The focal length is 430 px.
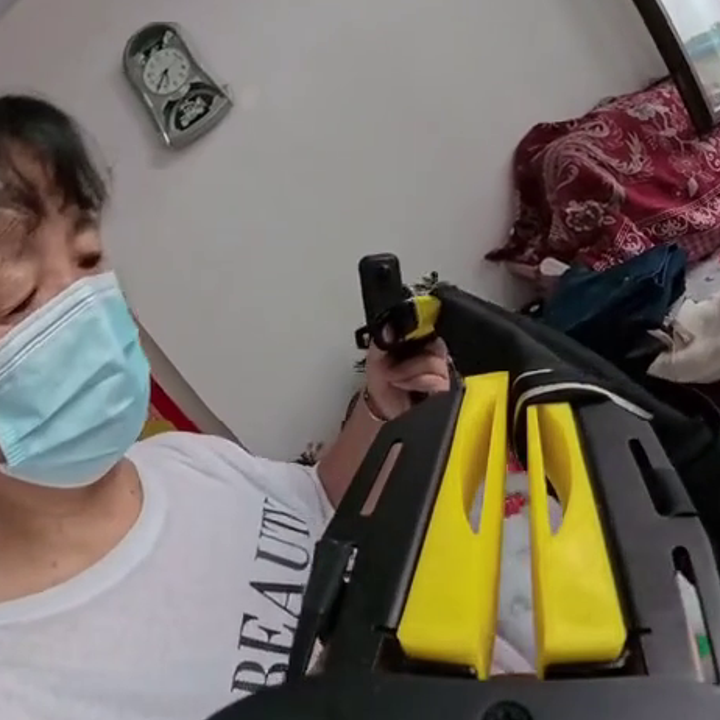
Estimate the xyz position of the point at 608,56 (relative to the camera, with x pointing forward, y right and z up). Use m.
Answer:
(1.311, 0.894, 1.254)

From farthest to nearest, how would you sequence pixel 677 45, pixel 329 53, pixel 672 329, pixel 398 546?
pixel 329 53, pixel 677 45, pixel 672 329, pixel 398 546

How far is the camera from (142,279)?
1.409 metres

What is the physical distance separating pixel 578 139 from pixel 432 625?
4.821 ft

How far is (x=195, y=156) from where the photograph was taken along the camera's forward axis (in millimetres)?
1330

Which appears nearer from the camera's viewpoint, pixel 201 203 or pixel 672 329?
pixel 672 329

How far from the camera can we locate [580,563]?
6.0cm

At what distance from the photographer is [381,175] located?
140.0 centimetres

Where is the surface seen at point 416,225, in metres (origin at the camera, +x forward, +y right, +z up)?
(1.448, 0.178, 0.460)

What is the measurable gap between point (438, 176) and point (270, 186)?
560 mm

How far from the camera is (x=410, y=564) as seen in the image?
0.069 meters

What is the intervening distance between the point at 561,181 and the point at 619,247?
28.3cm

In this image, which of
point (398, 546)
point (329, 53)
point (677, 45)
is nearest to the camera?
point (398, 546)

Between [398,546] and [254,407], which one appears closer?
[398,546]

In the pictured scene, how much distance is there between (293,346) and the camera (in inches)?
59.14

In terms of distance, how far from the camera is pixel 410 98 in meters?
1.344

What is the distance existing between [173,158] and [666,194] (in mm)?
1562

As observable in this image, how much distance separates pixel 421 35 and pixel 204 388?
4.654 ft

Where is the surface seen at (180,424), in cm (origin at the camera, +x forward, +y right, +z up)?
(159.3, -67.9, -22.6)

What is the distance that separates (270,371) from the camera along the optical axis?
59.64 inches

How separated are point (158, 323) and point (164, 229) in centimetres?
30.3

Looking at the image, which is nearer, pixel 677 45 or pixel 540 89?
pixel 677 45

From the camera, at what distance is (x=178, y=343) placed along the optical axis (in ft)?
4.825
